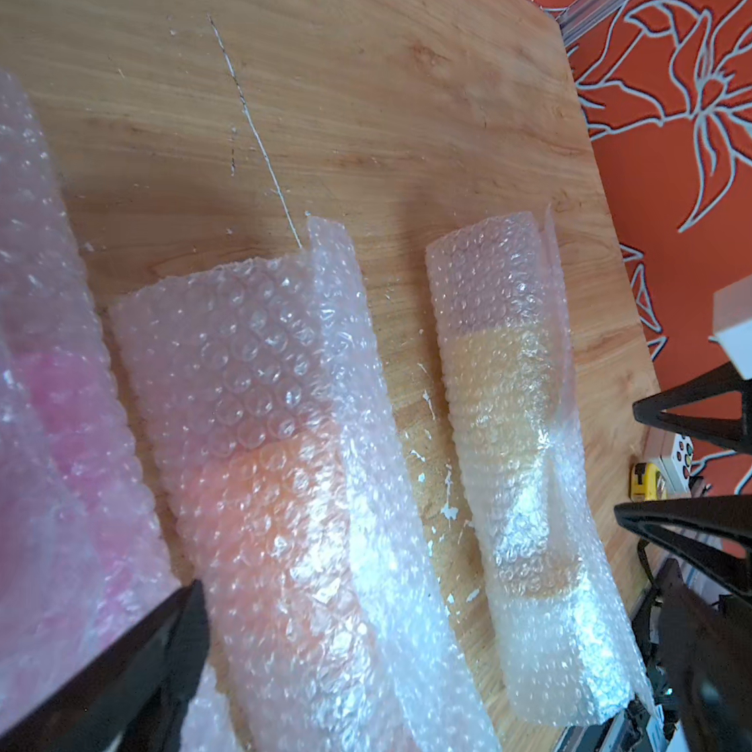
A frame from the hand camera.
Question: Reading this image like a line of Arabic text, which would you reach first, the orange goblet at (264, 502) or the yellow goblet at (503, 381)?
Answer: the yellow goblet

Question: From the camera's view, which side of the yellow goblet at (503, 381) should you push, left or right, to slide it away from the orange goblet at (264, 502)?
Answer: left

